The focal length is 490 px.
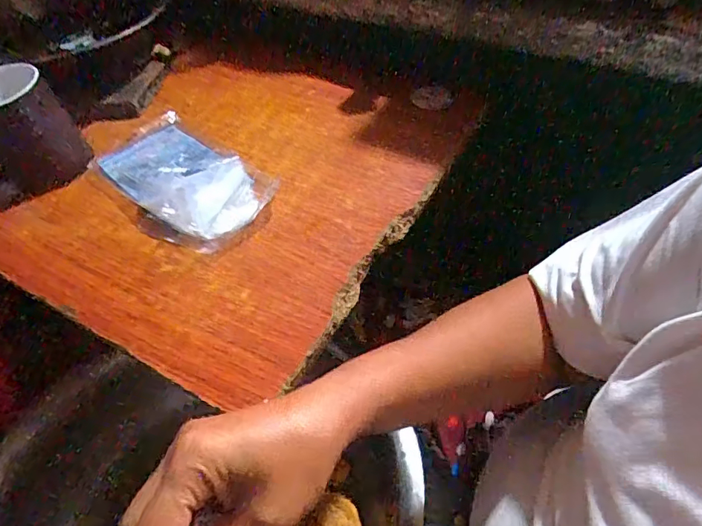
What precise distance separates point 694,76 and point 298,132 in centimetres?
37.2

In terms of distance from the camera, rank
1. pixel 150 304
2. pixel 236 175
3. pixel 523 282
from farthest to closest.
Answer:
pixel 236 175
pixel 150 304
pixel 523 282

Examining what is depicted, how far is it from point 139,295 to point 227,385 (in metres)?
0.124

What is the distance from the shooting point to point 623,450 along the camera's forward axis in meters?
0.241

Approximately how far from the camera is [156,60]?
63.8cm

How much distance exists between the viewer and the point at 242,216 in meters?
0.449

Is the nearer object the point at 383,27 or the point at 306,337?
the point at 306,337

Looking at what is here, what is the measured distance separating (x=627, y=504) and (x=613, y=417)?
4.2 centimetres

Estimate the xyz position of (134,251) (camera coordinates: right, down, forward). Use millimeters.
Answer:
(-192, -10, 450)

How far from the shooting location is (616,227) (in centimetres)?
32.5

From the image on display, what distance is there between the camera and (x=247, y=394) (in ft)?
1.146

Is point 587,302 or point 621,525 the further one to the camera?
point 587,302

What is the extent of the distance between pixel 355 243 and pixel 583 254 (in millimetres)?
183

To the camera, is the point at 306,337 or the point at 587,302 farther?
the point at 306,337

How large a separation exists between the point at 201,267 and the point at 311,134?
0.194 metres

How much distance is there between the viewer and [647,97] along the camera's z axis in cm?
42.4

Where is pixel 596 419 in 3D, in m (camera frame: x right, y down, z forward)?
(0.139, 0.089, 0.271)

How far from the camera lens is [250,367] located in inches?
14.28

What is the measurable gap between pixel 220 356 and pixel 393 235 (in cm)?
17.7

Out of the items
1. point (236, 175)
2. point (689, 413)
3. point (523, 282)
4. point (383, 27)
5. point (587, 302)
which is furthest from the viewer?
point (383, 27)

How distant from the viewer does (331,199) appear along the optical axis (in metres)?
0.462

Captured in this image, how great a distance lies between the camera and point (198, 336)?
1.261 feet

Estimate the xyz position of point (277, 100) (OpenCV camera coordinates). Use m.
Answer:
(-0.086, -0.189, 0.577)
